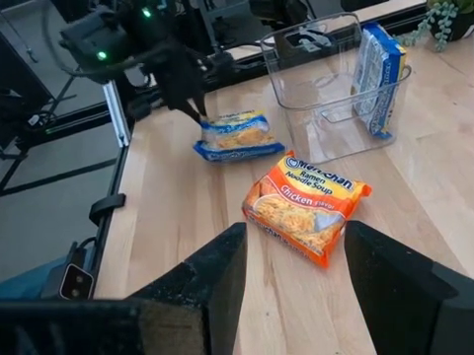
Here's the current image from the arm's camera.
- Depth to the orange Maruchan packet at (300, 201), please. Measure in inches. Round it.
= 15
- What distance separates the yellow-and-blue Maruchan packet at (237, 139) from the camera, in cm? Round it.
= 48
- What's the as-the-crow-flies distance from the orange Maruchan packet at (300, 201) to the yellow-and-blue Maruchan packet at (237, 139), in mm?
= 156
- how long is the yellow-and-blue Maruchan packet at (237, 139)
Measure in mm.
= 121
